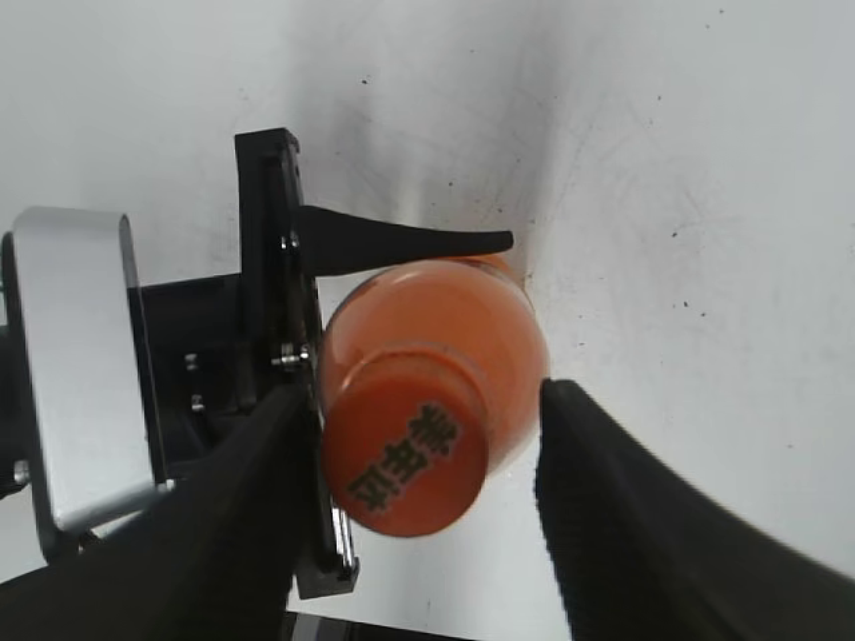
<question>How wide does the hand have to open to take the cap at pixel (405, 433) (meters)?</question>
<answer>0.027 m.</answer>
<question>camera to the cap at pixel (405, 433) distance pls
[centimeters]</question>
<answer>10.7 cm.</answer>
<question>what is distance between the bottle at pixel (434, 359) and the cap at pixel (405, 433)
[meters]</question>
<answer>0.014 m.</answer>
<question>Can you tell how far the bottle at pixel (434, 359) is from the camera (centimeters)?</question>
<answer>11.3 cm.</answer>
